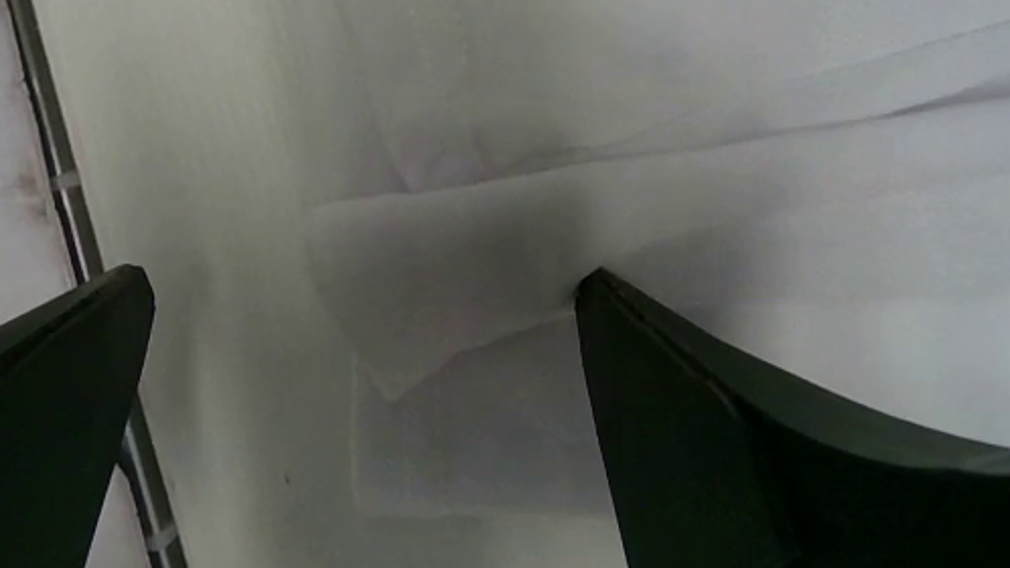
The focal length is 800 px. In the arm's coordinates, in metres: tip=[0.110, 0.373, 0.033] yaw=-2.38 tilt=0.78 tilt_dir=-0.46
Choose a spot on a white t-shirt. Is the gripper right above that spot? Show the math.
White t-shirt: at (660, 3)
Spot straight below the gripper: (393, 263)
Gap right in the image ≈ 0.050 m
Gap up in the image ≈ 0.052 m
Image right, in the arm's axes = (cos(yaw), sin(yaw)) = (cos(-2.38), sin(-2.38)) = (-0.724, -0.690)
Image up, in the arm's axes = (-sin(yaw), cos(yaw)) = (0.690, -0.724)
Move = gap right × image right + gap up × image up = 0.050 × (-0.724, -0.690) + 0.052 × (0.690, -0.724) = (0.000, -0.072) m
New position = tip + move = (0.110, 0.373) + (0.000, -0.072) = (0.110, 0.301) m
Length of the move = √(0.000² + (-0.072)²) = 0.072 m
Lined up (within 0.02 m)? 0.072 ≥ 0.02, so no
